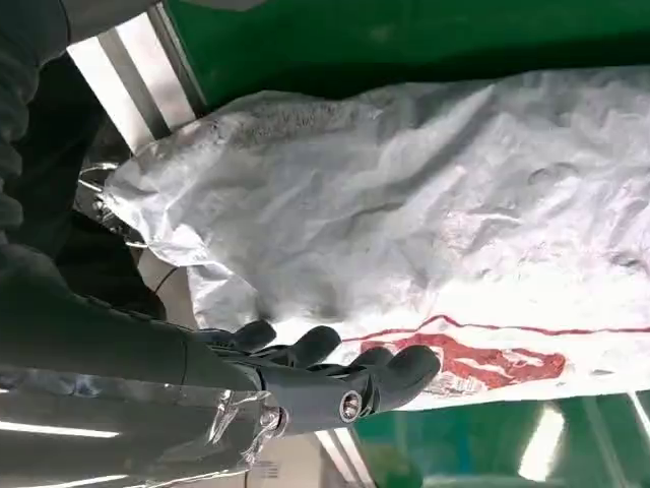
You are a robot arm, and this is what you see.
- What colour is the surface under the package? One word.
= Green
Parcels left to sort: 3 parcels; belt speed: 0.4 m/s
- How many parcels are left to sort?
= There are 3 parcels left to sort.
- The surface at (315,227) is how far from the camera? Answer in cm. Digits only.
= 29.4
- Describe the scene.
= A dark robotic hand reaches in from the left beside a large, crinkled, pale package with red printing. The package rests on a shiny green surface, with light reflecting off it and pale metal strips at the left.
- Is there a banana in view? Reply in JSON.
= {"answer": "no"}
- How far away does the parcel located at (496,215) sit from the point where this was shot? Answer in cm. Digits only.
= 28.7
